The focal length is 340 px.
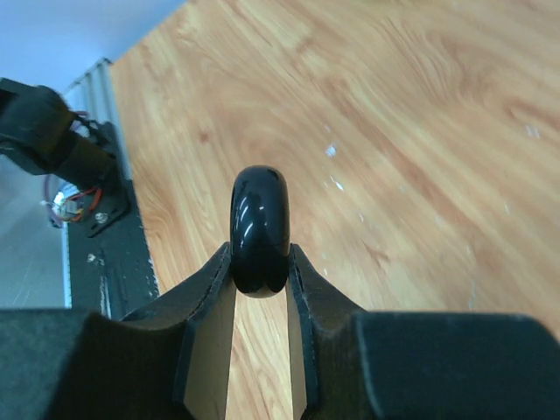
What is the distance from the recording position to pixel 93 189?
0.457 metres

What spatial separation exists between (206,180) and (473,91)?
0.908ft

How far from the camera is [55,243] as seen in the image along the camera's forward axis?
465mm

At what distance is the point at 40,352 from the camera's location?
3.1cm

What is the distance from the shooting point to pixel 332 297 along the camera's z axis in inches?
3.50

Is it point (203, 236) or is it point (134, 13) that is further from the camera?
point (134, 13)

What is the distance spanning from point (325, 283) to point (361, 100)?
0.281 m

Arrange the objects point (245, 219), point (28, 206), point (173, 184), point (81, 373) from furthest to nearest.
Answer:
point (28, 206)
point (173, 184)
point (245, 219)
point (81, 373)

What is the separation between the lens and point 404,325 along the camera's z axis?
33 millimetres

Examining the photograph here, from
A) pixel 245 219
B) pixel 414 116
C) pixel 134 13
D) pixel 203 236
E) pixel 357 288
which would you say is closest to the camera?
pixel 245 219

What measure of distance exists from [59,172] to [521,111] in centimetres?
49.2

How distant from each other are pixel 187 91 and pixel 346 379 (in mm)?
497

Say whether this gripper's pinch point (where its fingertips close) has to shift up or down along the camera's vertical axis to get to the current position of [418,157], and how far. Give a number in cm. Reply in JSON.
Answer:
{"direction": "up", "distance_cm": 6.2}

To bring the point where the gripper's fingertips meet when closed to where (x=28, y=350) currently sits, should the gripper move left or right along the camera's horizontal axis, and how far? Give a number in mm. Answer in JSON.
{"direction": "left", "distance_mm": 17}

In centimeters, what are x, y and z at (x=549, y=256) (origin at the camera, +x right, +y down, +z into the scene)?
(17.6, 3.2, 21.8)

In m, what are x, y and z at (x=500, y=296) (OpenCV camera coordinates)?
(0.146, 0.058, 0.221)

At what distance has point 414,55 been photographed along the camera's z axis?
0.334 m

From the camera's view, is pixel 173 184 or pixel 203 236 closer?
pixel 203 236

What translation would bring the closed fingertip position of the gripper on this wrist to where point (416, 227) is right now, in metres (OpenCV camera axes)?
(0.114, -0.004, 0.114)

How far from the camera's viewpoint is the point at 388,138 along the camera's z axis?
0.307 m

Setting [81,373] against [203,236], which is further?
[203,236]

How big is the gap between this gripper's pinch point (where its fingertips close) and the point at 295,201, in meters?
0.177

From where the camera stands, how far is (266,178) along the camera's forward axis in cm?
11.4

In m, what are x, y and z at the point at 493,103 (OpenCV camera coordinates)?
(0.178, -0.086, 0.278)

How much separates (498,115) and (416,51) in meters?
0.111

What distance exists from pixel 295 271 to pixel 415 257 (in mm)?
175

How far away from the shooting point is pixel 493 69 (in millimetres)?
290
